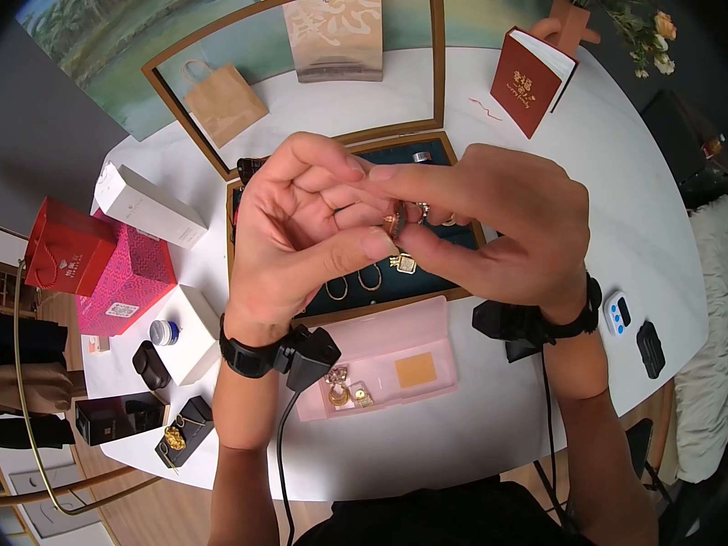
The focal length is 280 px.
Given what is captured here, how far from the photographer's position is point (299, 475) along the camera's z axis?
32.9 centimetres

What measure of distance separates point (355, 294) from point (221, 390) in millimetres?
201

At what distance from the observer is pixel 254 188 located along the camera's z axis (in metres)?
0.143

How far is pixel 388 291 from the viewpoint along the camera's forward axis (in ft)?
1.176

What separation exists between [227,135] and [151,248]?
0.931 ft

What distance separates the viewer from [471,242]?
134mm

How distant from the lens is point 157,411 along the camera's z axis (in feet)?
1.107

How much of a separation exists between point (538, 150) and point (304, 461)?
2.045ft

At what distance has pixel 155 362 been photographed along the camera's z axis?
35.3 centimetres

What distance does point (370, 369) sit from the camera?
0.349m

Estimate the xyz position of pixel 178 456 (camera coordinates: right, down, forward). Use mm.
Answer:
(-315, 314, 323)

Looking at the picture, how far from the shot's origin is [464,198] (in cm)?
9.2

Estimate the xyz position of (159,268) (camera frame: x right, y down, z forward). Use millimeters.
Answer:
(-339, -11, 375)

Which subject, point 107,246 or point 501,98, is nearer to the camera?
point 107,246

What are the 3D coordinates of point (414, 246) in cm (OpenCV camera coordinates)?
(2.4, -1.2, 13.0)

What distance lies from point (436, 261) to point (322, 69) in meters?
0.514

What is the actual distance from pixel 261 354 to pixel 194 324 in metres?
0.203

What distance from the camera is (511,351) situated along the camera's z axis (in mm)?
319

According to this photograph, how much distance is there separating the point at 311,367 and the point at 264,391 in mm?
74

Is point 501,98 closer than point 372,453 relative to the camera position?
No
